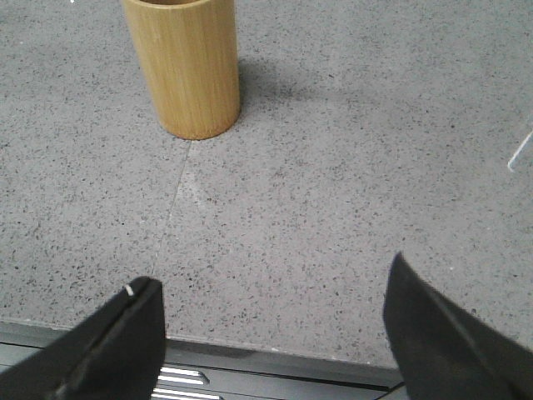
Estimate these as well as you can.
**Does the extended centerline of the gripper come within 50 mm of the holder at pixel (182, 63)?
A) Yes
B) No**
B) No

**Does the extended centerline of the gripper come within 40 mm of the stone?
A) No
B) Yes**
A) No

**The stone — how far ahead of the fingertips along the approach axis?
A) 427 mm
B) 211 mm**
B) 211 mm

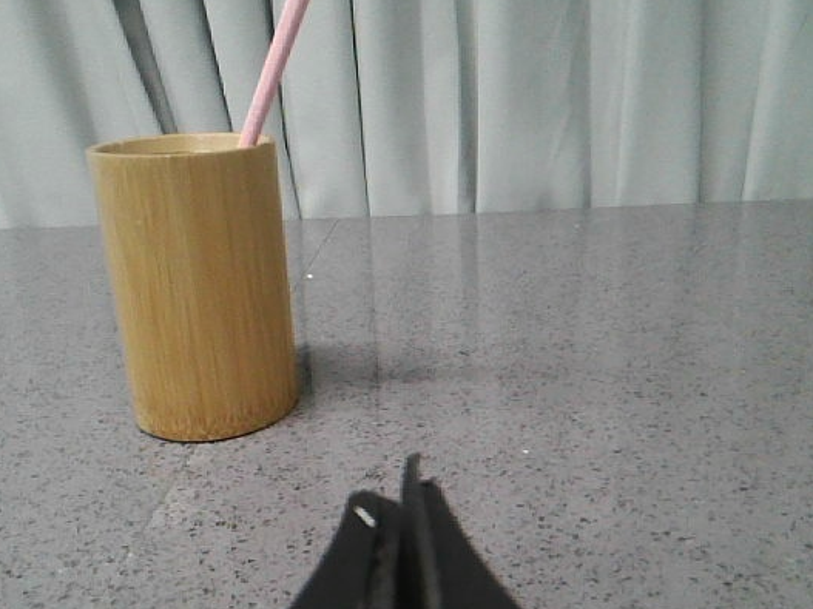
**The tall yellow-brown bamboo holder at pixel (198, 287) — how far ahead of the fingertips along the approach axis?
A) 211 mm
B) 393 mm**
A) 211 mm

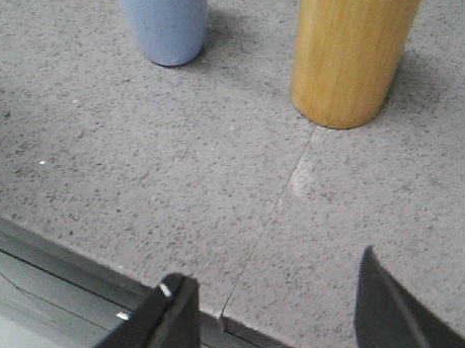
**The stone — how far ahead of the fingertips along the approach axis?
A) 58 mm
B) 480 mm
C) 238 mm
D) 118 mm**
C) 238 mm

